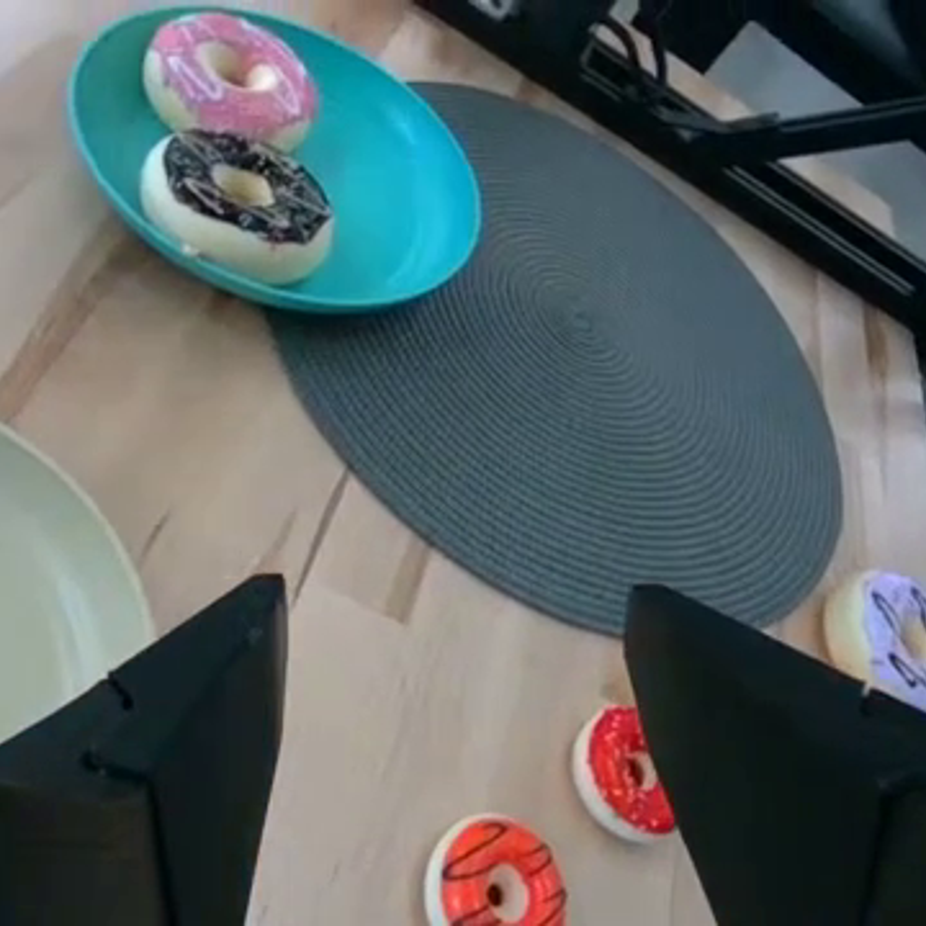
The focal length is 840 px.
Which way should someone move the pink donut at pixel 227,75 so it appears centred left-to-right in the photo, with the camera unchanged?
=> right
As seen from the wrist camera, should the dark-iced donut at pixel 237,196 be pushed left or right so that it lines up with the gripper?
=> right
